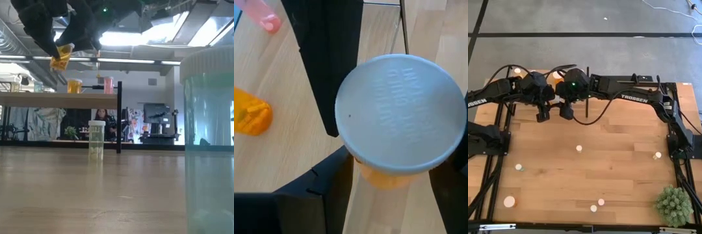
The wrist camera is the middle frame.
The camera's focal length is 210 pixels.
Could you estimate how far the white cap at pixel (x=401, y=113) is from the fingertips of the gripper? Roughly 1.6 inches
